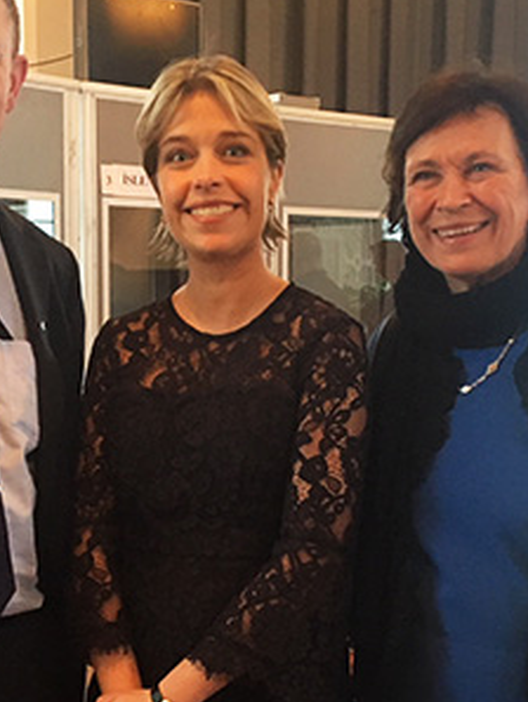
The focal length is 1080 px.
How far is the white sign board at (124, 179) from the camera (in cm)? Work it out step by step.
Edges: (99, 185), (152, 187)
True span ≈ 16.6 cm
Span in pixels = √((152 - 99)² + (187 - 185)²) = 53 px
Distance = focal length × true span / span in pixels = 1080 × 16.6 / 53 = 338.3 cm
